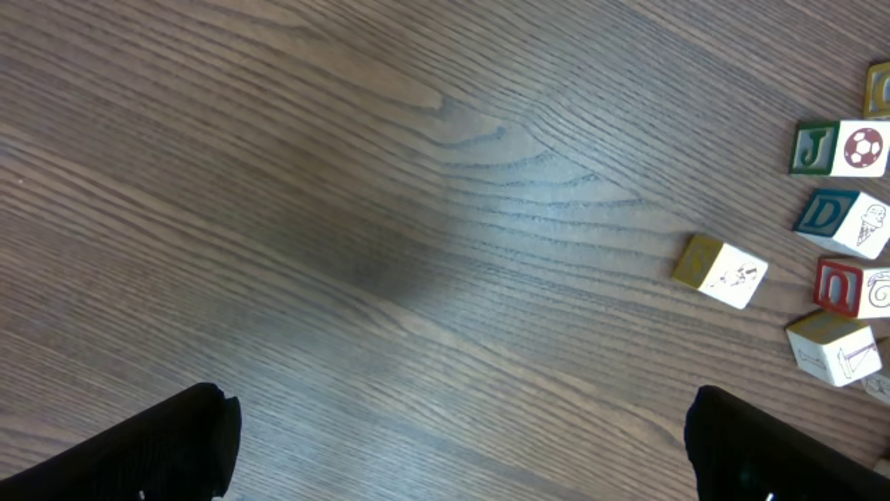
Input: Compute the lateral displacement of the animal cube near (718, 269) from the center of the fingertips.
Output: Right by 152 mm
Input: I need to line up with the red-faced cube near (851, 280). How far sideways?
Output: Right by 240 mm
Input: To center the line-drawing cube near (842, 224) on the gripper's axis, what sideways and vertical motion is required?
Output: Right by 222 mm, down by 24 mm
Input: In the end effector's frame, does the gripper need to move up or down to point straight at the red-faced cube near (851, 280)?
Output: Down
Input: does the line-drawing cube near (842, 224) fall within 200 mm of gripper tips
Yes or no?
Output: No
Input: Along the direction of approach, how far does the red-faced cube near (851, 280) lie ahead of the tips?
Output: ~160 mm
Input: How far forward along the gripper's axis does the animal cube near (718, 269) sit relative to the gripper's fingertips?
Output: ~150 mm
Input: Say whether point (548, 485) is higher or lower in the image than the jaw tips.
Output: Lower
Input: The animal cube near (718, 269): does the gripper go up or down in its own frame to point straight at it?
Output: Down
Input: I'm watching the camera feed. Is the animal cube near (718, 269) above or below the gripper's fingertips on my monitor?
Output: Above
